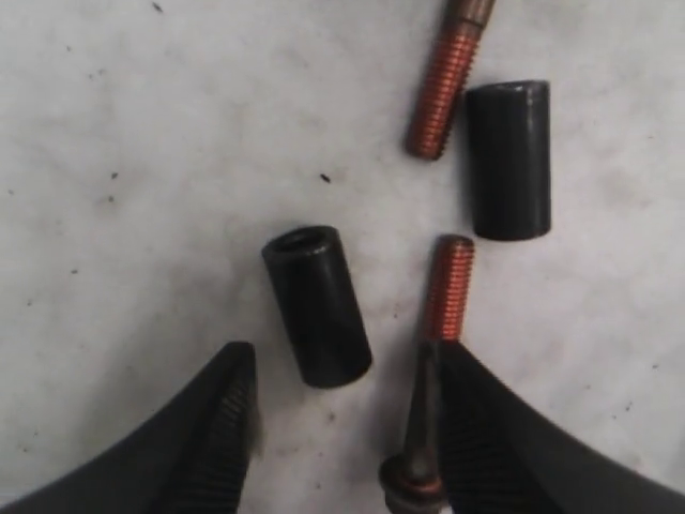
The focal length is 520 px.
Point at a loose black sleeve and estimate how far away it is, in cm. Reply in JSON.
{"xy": [318, 305], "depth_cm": 11.8}
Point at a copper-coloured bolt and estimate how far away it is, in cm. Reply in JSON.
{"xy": [448, 291], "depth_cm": 13.2}
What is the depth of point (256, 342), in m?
0.133
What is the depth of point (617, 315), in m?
0.153
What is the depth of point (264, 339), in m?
0.133
